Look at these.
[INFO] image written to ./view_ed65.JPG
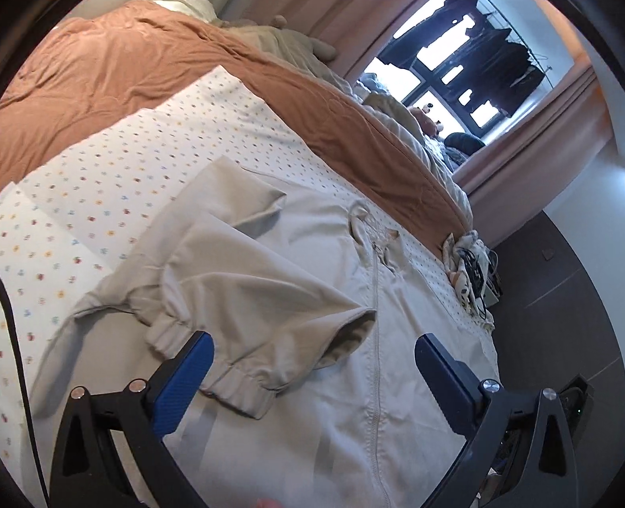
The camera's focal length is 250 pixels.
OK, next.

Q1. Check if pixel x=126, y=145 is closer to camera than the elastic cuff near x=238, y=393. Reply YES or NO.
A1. NO

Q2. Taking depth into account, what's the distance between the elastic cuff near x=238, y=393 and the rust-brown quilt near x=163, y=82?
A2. 53.8 cm

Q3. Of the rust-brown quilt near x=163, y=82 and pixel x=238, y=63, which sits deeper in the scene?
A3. pixel x=238, y=63

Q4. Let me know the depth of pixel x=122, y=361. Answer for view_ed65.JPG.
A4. 12.7 cm

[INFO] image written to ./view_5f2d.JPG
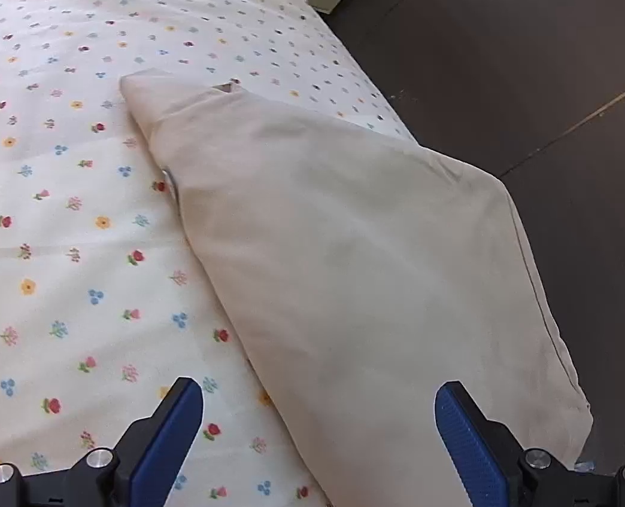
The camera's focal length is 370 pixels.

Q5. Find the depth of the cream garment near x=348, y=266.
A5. 15.4 cm

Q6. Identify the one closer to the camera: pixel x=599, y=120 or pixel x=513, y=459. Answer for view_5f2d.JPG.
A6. pixel x=513, y=459

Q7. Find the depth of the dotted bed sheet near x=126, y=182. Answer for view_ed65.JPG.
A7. 21.8 cm

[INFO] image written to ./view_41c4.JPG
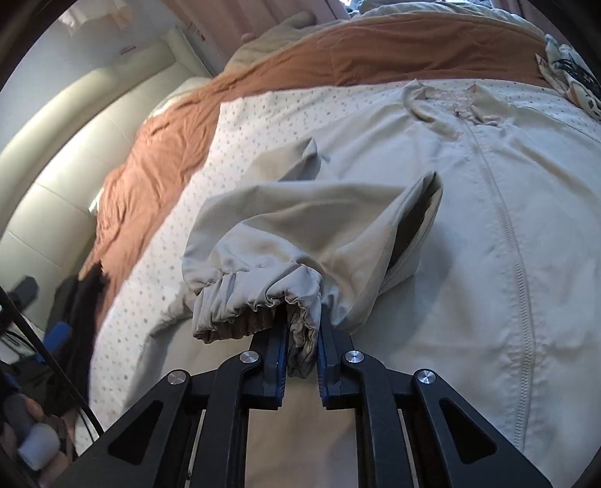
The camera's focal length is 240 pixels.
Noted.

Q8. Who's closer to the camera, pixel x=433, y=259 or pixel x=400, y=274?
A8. pixel x=400, y=274

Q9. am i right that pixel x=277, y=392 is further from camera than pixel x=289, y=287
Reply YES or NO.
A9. NO

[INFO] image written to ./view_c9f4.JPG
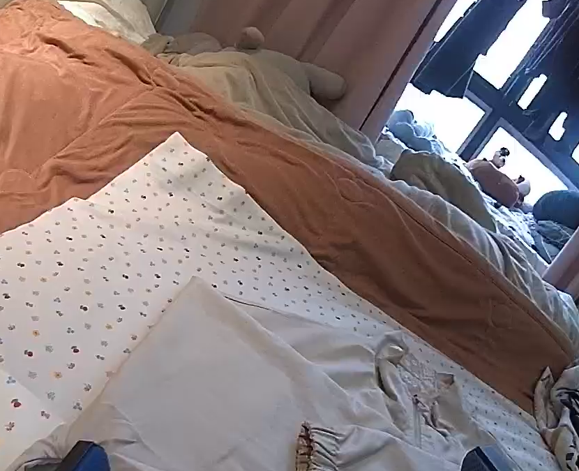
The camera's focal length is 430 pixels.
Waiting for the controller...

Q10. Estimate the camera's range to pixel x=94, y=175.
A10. 54.2 cm

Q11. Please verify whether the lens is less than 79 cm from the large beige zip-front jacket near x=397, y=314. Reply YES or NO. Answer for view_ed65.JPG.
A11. YES

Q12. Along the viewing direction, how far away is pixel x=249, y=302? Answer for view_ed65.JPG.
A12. 19.2 cm

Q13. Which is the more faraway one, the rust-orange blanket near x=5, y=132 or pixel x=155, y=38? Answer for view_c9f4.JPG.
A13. pixel x=155, y=38

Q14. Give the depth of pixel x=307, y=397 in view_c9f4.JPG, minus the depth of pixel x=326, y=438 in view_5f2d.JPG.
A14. 27.8 cm

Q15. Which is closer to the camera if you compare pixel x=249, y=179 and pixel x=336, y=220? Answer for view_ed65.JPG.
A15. pixel x=249, y=179

